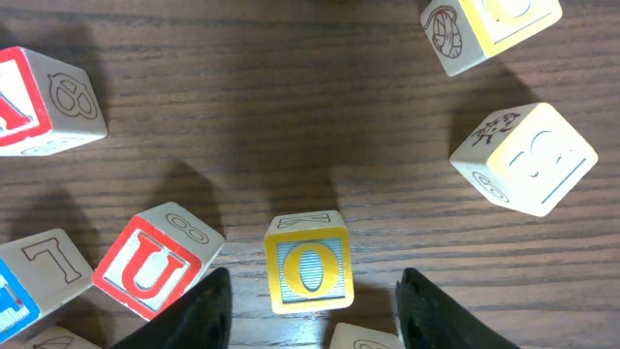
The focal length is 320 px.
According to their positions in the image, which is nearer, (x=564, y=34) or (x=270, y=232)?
(x=270, y=232)

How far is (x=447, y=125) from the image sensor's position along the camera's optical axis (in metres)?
0.14

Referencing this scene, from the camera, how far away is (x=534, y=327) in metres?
0.14

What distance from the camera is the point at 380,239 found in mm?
140

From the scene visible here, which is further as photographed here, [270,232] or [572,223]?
[572,223]

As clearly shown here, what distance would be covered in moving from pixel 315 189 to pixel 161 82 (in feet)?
0.26

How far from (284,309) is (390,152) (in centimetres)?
7.7

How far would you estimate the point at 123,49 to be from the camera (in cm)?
13.2

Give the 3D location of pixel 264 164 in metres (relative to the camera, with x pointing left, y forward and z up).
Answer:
(0.021, 0.137, 0.005)

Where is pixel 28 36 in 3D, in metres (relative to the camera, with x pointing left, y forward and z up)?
(0.119, 0.131, 0.058)

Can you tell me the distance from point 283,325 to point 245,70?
0.11 metres

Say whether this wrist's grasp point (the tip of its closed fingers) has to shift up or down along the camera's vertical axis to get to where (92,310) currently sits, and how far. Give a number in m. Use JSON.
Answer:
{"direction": "down", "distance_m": 0.027}

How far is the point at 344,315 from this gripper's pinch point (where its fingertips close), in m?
0.06

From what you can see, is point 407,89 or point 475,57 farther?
point 407,89

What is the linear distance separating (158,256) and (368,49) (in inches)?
4.54

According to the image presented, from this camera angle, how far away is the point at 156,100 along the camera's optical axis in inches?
5.27

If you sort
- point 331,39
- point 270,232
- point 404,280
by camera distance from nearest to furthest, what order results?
point 404,280, point 270,232, point 331,39

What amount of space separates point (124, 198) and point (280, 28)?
10.0 centimetres

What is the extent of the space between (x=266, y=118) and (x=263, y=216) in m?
0.04

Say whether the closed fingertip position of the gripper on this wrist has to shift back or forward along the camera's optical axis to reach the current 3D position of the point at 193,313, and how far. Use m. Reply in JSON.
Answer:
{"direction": "back", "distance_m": 0.025}

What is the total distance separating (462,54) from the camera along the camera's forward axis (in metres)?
0.12

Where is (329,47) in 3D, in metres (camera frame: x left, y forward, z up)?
(-0.007, 0.134, 0.054)

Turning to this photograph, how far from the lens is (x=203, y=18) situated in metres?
0.13

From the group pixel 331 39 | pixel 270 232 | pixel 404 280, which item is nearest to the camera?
pixel 404 280

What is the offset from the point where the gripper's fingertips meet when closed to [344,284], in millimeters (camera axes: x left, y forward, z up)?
(-12, 15, -5)

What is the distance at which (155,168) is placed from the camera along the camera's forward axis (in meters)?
0.14

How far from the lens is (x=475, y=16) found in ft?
0.34
